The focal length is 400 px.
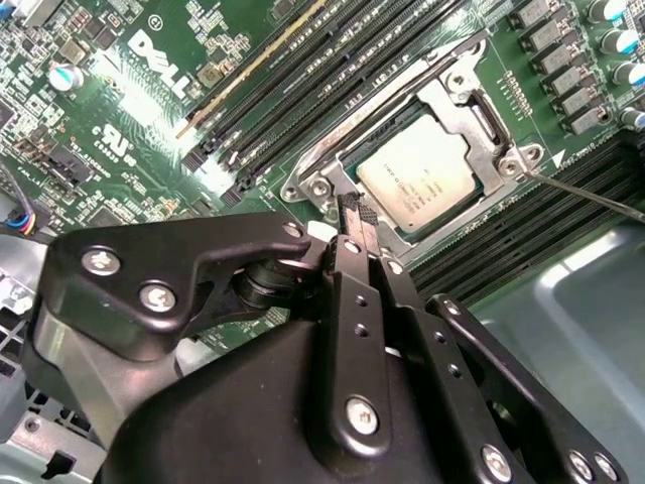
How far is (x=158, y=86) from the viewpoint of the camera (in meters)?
0.155

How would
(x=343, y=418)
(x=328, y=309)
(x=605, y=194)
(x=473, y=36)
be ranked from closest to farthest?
1. (x=343, y=418)
2. (x=328, y=309)
3. (x=473, y=36)
4. (x=605, y=194)

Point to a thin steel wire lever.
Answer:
[590, 198]

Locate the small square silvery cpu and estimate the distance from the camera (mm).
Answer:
[415, 180], 171 mm

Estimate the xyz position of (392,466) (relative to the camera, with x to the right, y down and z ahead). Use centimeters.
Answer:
(1.2, 3.7, 6.5)

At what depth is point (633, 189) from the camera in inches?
7.16

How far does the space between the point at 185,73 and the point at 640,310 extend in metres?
0.212

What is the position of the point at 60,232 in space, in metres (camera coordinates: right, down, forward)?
(-0.120, -0.003, 0.183)

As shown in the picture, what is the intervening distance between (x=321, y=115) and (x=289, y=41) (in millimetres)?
30

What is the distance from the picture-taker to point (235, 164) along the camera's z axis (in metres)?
0.164

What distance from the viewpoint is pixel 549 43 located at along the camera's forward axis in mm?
153

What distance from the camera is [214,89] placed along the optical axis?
157mm

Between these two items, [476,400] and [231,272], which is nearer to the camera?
[476,400]

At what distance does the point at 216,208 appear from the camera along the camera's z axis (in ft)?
0.596

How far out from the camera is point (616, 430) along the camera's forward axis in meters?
0.144

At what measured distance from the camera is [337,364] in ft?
0.239

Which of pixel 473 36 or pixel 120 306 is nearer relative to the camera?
pixel 120 306

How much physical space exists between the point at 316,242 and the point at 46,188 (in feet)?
0.423

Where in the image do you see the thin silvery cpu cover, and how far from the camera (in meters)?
(483, 110), 0.164 meters
